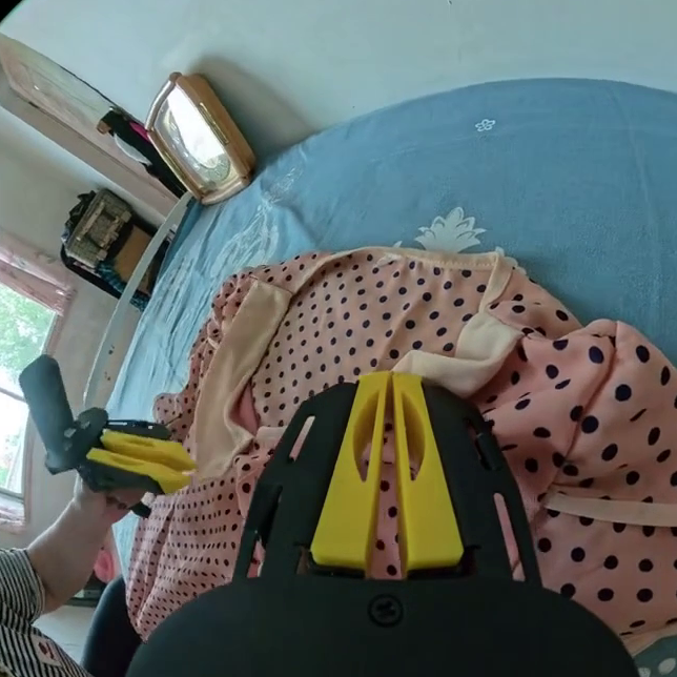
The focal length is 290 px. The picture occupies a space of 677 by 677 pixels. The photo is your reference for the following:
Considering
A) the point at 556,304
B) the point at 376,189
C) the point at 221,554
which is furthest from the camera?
the point at 376,189

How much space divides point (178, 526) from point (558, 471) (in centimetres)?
47.0

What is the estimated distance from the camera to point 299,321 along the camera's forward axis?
1.114ft

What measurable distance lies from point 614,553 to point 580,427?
3.01 inches

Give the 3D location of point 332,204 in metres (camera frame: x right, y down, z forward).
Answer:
(-0.013, -0.197, 0.417)

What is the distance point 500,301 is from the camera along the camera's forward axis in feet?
0.594

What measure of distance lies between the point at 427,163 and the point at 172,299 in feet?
2.587

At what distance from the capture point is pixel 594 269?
15.5 centimetres

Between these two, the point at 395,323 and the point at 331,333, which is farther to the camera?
the point at 331,333

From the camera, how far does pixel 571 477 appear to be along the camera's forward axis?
0.101 meters

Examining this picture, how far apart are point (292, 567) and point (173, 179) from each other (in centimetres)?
151.0

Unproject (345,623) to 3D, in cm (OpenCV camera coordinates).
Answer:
(-0.1, 4.9, 3.6)

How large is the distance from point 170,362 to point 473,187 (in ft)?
2.144

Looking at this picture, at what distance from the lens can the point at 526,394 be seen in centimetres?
12.0

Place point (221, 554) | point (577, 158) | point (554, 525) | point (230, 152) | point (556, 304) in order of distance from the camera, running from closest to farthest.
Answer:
point (554, 525) → point (556, 304) → point (577, 158) → point (221, 554) → point (230, 152)

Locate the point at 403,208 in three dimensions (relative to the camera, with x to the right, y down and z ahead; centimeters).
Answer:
(6.8, -14.7, 31.2)

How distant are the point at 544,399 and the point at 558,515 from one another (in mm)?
71

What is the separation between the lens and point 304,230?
43.1cm

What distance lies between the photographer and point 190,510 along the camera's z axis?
0.338m

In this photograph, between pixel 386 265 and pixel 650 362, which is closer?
pixel 650 362

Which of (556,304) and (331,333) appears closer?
(556,304)

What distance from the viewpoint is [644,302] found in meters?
0.124

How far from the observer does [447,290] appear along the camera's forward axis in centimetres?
22.7
